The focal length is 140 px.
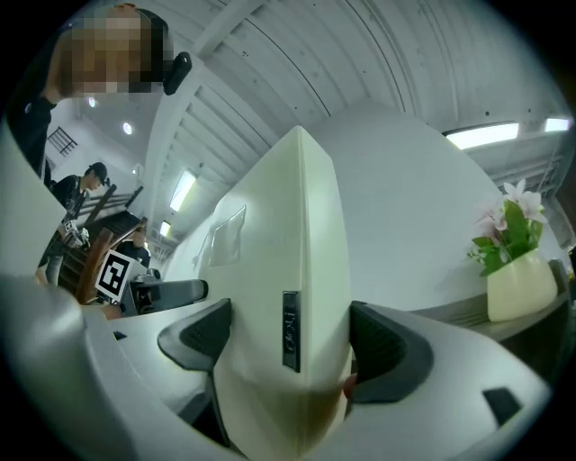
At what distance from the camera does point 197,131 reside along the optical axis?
135.3 cm

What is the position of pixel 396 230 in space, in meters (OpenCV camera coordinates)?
(0.323, 0.006, 0.346)

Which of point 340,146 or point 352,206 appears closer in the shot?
point 352,206

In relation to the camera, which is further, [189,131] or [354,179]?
[189,131]

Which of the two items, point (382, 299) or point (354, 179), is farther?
point (354, 179)

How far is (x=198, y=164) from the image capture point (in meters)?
1.800

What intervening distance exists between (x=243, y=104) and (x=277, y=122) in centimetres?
39.1

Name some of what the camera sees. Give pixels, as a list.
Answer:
- box (284, 297)

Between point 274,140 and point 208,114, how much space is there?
87.4 cm

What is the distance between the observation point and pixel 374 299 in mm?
301

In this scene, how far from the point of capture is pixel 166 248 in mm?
4516

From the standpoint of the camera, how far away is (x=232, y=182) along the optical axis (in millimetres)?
2028

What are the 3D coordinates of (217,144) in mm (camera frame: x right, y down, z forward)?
(-928, -1101, 1487)

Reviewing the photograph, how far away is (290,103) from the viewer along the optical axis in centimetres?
106.9

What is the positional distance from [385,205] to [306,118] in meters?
1.342

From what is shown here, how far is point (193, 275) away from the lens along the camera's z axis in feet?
4.149

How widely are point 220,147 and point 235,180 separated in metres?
0.566

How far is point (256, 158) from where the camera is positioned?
5.321 ft
